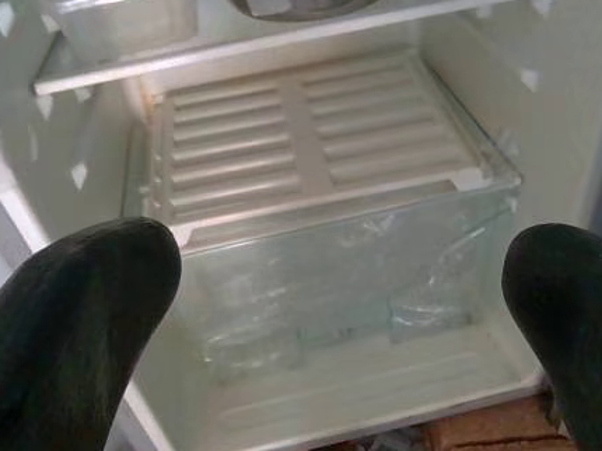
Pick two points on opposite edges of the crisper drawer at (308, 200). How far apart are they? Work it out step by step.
Physical span ~ 40.1 cm
Edges: (282, 72), (356, 431)
Span in pixels = sqrt((356 - 282)**2 + (431 - 72)**2) = 367 px
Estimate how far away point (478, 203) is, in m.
0.529
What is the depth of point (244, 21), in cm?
40.4
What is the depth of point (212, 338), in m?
0.615
